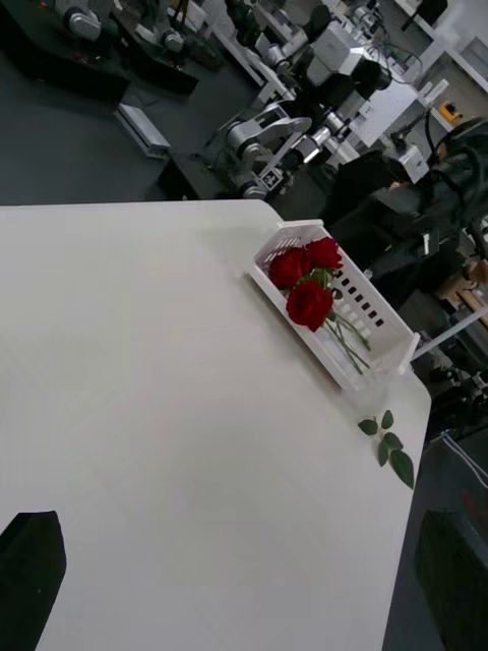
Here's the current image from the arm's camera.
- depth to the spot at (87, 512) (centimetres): 36
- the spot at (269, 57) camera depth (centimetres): 202
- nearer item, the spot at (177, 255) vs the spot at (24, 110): spot at (177, 255)
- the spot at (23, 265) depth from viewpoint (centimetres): 48
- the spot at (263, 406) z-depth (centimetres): 61
